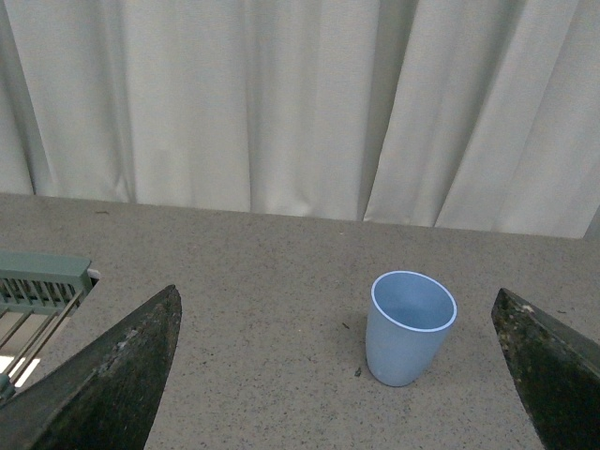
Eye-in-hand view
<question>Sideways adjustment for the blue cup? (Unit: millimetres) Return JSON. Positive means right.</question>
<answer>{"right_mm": 110}</answer>
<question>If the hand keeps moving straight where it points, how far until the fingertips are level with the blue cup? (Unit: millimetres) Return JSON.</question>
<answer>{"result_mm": 222}</answer>
